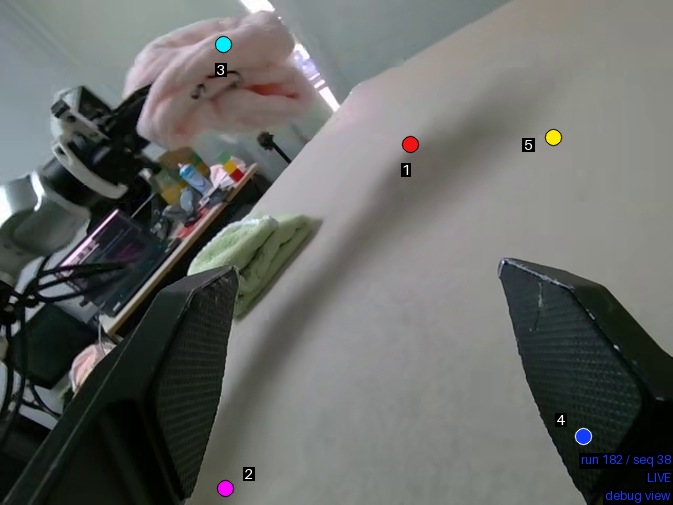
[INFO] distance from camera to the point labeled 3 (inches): 14
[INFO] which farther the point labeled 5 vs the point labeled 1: point labeled 1
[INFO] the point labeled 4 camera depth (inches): 3
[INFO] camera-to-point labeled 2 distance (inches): 11
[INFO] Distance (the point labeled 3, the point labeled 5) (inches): 11
